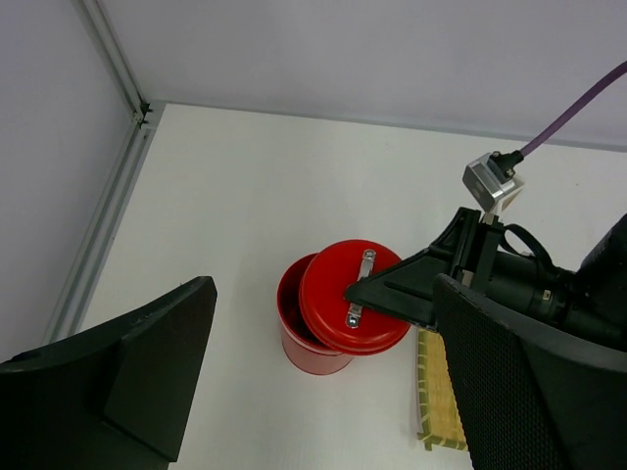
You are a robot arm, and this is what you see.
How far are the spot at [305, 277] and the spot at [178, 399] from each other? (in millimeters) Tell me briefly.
Straight line: 240 mm.

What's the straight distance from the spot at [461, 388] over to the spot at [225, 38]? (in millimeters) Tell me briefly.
Approximately 630 mm.

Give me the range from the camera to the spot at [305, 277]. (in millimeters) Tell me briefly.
The spot at [305, 277] sits about 351 mm away.

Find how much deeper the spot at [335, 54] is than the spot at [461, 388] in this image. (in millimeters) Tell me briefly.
489 mm.

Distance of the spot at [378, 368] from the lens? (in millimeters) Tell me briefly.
The spot at [378, 368] sits about 504 mm away.

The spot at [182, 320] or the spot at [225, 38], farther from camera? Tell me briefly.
I'd go with the spot at [225, 38].

